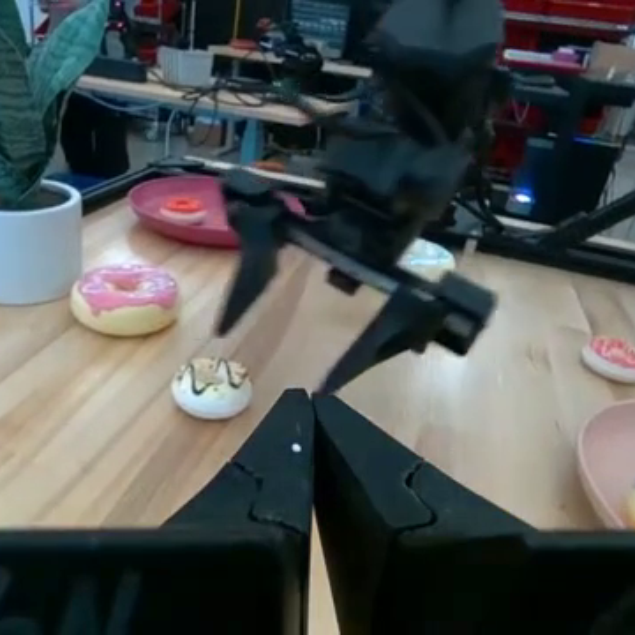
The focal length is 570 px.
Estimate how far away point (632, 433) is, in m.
0.362
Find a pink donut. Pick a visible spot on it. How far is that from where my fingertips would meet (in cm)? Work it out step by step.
Where the fingertips would meet: pixel (313, 423), depth ≈ 11.0 cm
Pink donut: pixel (124, 293), depth ≈ 41.8 cm
Ahead = object depth - fingertip depth = 41.8 - 11.0 = 30.8 cm
Right of the fingertips ≈ -10.9 cm
Down from the fingertips ≈ -4.1 cm
Total distance = √(ahead² + right² + down²) = √(30.8² + (-10.9)² + (-4.1)²) = 32.9 cm
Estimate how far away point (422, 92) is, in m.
0.301
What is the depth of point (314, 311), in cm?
49.1
